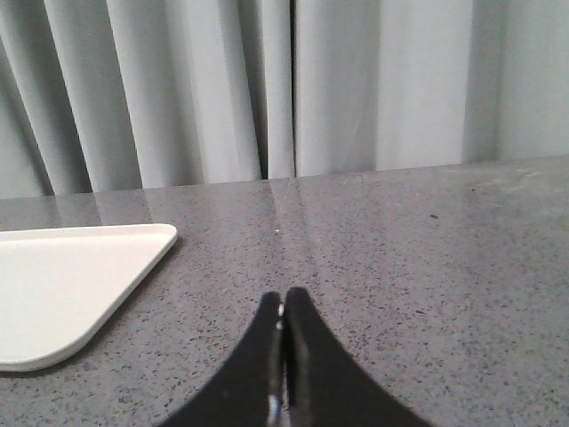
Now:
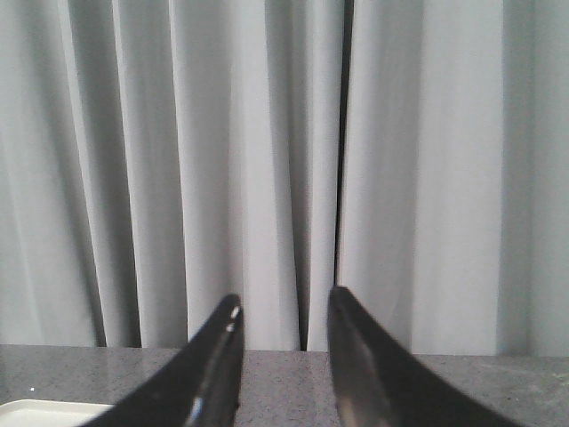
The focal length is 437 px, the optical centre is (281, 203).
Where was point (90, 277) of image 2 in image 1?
[23, 123]
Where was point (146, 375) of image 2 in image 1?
[97, 210]
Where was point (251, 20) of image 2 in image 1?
out of view
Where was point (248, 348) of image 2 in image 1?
[207, 183]
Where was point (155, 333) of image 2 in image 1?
[106, 177]
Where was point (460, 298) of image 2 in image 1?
[425, 108]
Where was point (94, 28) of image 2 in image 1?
out of view
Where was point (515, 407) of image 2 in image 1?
[478, 195]
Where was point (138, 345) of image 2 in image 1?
[91, 194]
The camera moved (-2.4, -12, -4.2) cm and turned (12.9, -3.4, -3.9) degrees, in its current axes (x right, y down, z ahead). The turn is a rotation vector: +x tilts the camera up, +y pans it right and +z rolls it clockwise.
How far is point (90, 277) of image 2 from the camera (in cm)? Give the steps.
In image 1: (23, 123)
Lens distortion: small
Without the rotation = (23, 123) rotated by (-12.9, 3.4, 3.9) degrees = (64, 208)
Disparity in y = 208 - 277 = -69 px
Pixels from centre = 208 - 203 = 5 px
Depth = (focal length × move down - pixels from centre × move ahead) / disparity = (437 × (-12) - 5 × (-4.2)) / (-69) = (-5244 - (-21)) / (-69) = -5223 / (-69) = 75.7 cm
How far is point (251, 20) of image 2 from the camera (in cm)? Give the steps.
In image 1: out of view, so can't triangulate
Depth by eye ≈ 63.7 cm
